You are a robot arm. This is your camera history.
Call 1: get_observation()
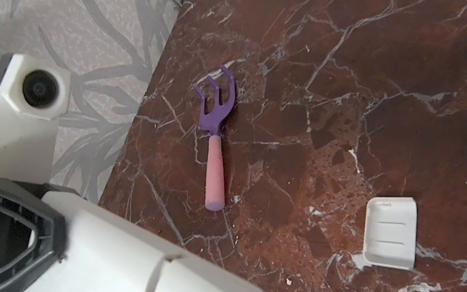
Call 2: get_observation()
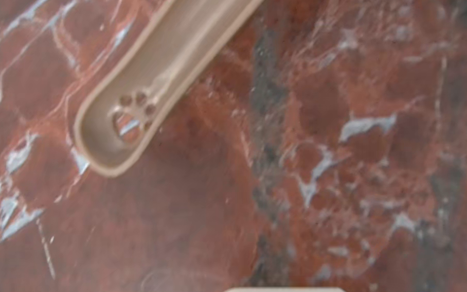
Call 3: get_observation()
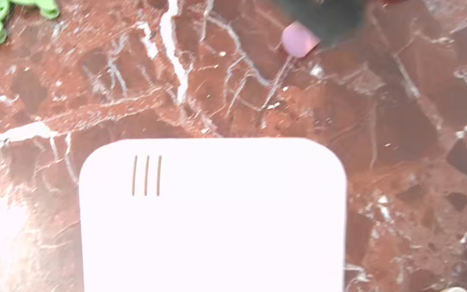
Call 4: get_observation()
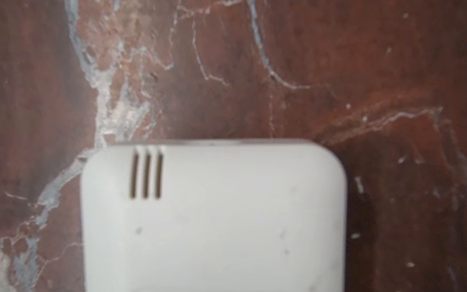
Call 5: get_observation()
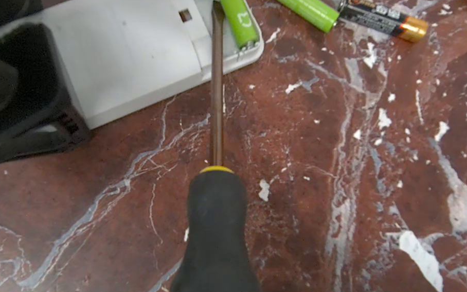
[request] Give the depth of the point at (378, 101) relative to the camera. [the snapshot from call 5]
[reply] 0.177 meters
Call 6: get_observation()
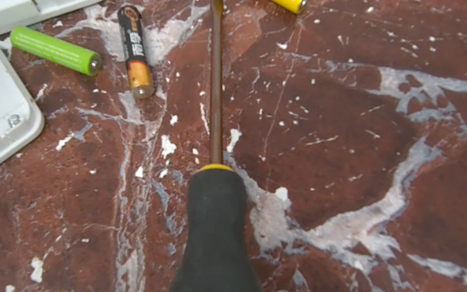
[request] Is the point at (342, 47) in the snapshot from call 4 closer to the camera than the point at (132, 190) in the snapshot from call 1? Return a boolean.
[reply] True
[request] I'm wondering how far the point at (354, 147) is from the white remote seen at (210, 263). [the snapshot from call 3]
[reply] 0.226 meters
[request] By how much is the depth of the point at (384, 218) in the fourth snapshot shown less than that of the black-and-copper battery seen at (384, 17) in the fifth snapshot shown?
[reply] 0.084 meters
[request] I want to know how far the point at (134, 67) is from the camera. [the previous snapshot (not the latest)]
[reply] 0.148 meters
